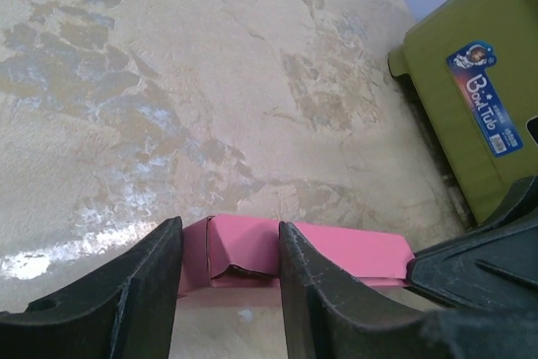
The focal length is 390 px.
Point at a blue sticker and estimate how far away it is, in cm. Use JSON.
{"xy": [467, 64], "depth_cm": 40.5}
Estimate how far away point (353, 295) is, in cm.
8.0
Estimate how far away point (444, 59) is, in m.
0.42
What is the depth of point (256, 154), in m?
0.28
